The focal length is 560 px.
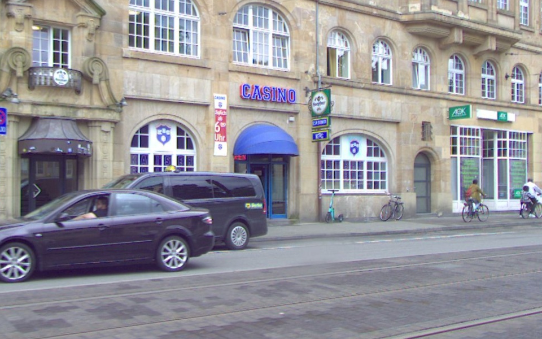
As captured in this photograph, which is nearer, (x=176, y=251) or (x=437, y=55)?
(x=176, y=251)

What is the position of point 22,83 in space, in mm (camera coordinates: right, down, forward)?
(-6948, -2339, 14693)

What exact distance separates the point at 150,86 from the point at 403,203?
42.8ft

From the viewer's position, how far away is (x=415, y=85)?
26.0m

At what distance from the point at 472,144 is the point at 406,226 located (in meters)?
9.67

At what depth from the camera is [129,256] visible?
907 cm

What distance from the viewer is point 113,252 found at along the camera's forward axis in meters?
8.80

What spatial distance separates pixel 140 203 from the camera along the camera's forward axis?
10.6 meters

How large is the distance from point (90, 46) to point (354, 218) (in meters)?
11.5

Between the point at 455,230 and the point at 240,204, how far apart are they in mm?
8131

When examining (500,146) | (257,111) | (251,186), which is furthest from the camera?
(500,146)

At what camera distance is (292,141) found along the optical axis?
20.5m

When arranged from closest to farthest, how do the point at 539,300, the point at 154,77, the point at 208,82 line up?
the point at 539,300 → the point at 154,77 → the point at 208,82

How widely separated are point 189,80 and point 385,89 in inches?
388

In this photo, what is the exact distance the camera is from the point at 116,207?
9.27 m

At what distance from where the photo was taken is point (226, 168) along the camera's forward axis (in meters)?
19.6

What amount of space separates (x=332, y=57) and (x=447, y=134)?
777cm

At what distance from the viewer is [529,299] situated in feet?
23.0

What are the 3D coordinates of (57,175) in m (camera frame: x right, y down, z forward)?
(-6.42, 0.19, 16.03)

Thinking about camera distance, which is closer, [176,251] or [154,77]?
[176,251]

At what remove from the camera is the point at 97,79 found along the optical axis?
16013 millimetres

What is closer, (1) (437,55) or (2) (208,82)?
(2) (208,82)

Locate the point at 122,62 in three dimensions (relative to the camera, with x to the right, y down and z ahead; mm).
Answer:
(-4655, -3239, 17015)
